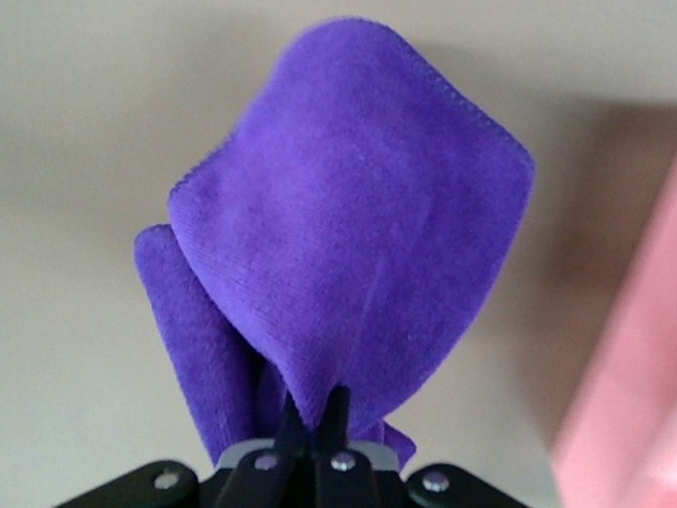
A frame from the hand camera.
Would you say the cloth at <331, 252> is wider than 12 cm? no
